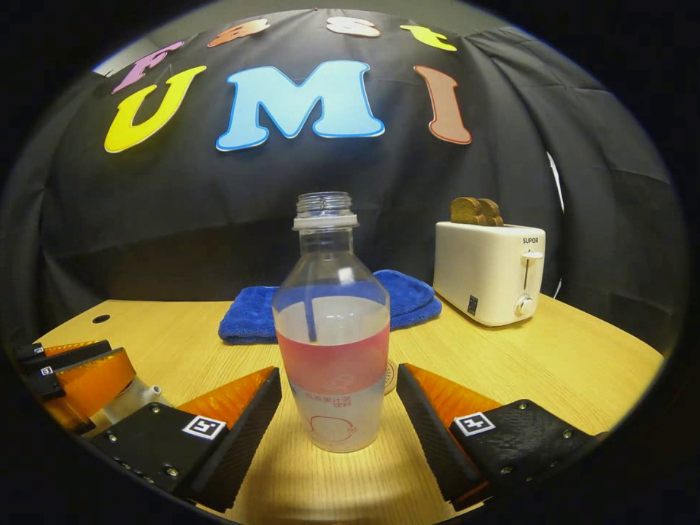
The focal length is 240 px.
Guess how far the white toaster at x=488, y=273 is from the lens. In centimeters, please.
28.5 centimeters
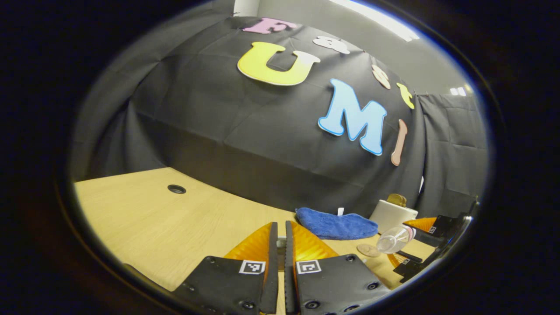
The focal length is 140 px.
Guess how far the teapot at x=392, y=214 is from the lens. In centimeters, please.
42.9 centimeters
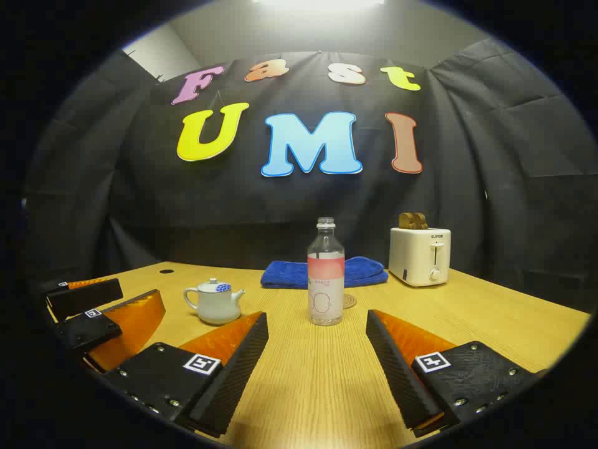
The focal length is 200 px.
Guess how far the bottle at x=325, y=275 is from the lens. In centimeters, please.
28.0 centimeters
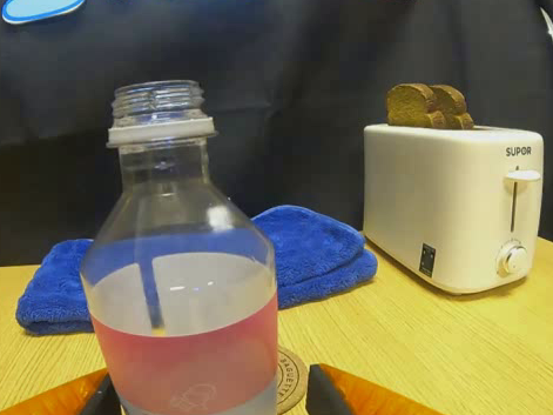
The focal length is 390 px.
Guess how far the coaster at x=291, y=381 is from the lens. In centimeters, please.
22.3 centimeters
